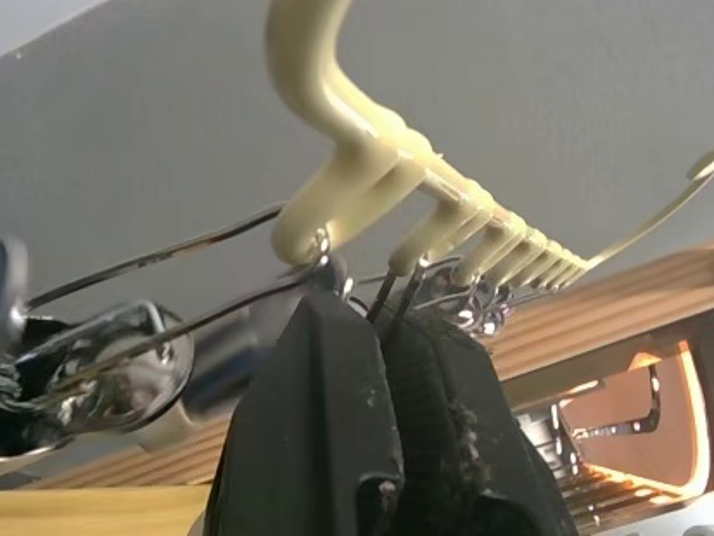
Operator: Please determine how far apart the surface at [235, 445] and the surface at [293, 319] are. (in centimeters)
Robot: 1.8
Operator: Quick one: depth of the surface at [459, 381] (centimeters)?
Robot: 7.6
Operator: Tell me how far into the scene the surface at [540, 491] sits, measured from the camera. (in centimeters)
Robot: 6.7
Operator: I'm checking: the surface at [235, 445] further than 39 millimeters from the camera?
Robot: Yep
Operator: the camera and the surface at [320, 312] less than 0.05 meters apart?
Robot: Nope
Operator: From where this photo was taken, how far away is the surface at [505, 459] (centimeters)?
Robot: 6.8
